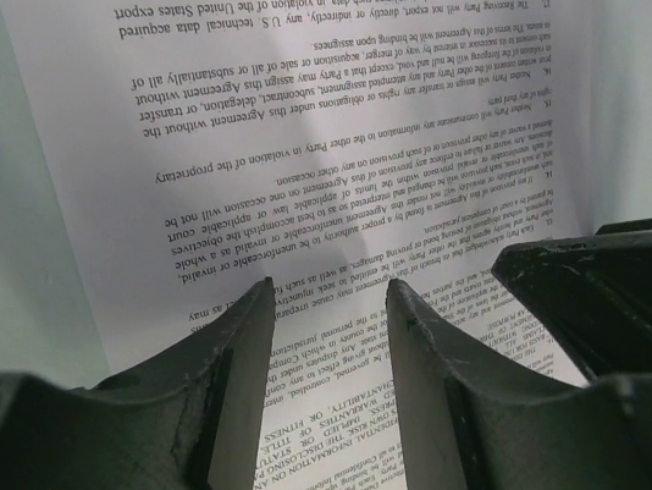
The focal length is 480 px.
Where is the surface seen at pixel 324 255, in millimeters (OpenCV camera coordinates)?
(-1, 5, 160)

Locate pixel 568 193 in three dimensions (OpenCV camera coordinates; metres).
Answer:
(0.110, -0.023, 0.212)

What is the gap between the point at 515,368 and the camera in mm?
80

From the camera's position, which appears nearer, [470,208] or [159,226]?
[159,226]

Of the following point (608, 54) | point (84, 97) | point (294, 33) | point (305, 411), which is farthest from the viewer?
point (608, 54)

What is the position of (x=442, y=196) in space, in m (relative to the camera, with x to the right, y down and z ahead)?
(0.044, -0.017, 0.179)

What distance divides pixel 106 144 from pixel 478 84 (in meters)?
0.131

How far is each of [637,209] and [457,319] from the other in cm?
12.6

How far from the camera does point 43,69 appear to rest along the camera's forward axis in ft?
0.374

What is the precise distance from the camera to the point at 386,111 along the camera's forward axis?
0.526ft

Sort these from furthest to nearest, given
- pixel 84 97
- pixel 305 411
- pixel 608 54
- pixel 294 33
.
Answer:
pixel 608 54, pixel 305 411, pixel 294 33, pixel 84 97

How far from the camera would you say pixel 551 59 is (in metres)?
0.191

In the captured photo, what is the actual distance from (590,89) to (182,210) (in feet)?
0.602

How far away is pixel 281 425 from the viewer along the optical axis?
166 millimetres

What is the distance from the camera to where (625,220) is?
23.7 cm

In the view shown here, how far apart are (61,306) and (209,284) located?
0.040 meters

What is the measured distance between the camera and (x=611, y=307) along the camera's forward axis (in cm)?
14.0

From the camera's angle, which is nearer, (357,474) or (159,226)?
(159,226)

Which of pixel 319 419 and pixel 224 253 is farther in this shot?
pixel 319 419

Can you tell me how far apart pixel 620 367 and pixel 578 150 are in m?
0.108

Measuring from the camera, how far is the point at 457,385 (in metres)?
0.069

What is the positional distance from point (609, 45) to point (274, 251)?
179 mm

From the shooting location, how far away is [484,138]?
7.19 inches
